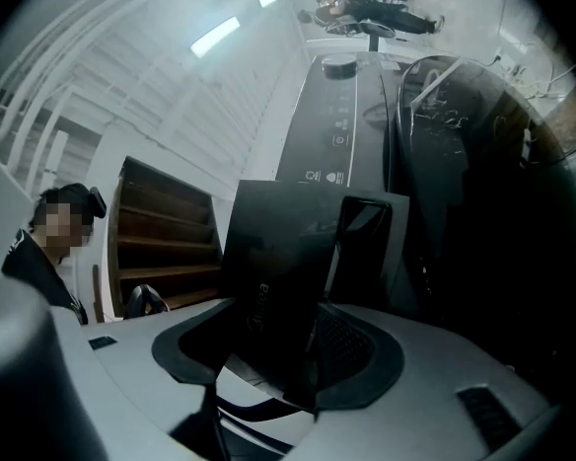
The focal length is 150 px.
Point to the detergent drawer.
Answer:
(283,240)

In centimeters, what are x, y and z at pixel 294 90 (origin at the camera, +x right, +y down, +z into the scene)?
(23.8, -439.3, 360.3)

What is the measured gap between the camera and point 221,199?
2.064 meters

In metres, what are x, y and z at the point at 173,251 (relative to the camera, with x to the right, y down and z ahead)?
(-1.124, 0.213, 1.236)

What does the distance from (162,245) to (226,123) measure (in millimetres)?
2079

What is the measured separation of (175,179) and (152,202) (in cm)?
39.5

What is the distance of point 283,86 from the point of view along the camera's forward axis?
120.51 inches

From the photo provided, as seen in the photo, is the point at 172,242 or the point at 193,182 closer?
the point at 172,242

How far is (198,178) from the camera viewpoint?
1608 mm

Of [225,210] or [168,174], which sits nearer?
[168,174]

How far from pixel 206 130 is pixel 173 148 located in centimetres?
78.2

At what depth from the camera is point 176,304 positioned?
1.025m

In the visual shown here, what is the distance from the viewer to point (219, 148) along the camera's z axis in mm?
2039

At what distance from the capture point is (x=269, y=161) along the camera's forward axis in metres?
3.488

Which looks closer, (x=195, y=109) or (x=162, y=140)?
(x=162, y=140)

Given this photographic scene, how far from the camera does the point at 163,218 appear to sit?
1194 millimetres

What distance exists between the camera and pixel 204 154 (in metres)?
1.815

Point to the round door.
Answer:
[451, 171]

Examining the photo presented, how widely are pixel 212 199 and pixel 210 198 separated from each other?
0.107 feet
